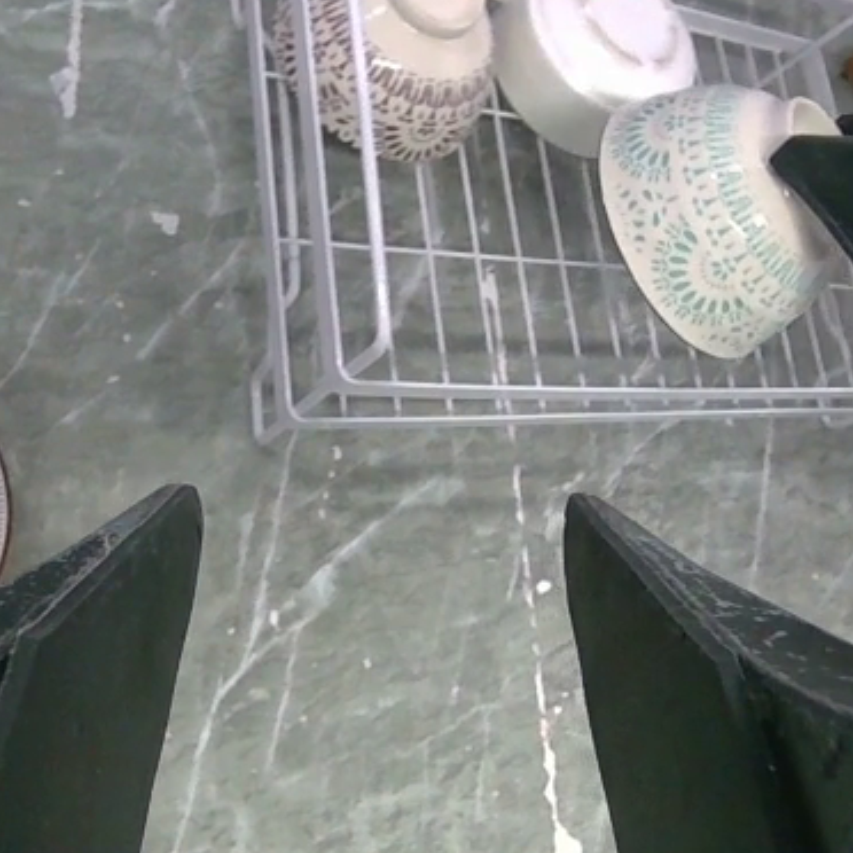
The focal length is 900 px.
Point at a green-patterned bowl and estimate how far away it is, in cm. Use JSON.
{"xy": [728, 255], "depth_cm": 32.3}
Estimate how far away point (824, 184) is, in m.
0.30
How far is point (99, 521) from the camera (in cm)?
37.5
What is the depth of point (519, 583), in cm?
45.5
